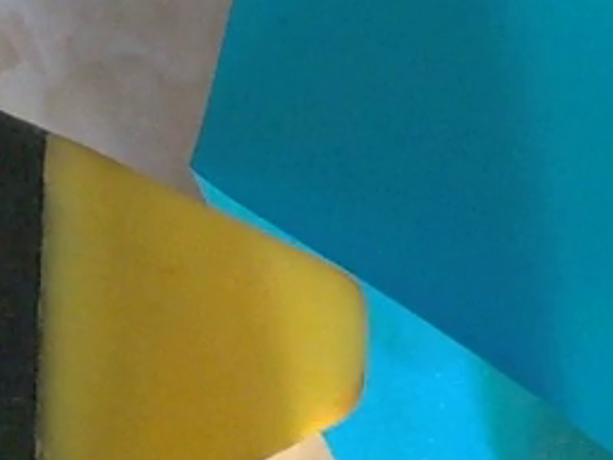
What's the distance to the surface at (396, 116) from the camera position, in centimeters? 14.3cm.
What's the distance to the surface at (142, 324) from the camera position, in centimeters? 8.3cm.
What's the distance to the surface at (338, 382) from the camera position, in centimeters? 9.9cm.
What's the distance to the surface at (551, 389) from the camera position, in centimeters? 12.5cm.
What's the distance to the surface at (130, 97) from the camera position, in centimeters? 19.0cm.
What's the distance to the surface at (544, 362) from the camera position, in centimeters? 12.6cm.
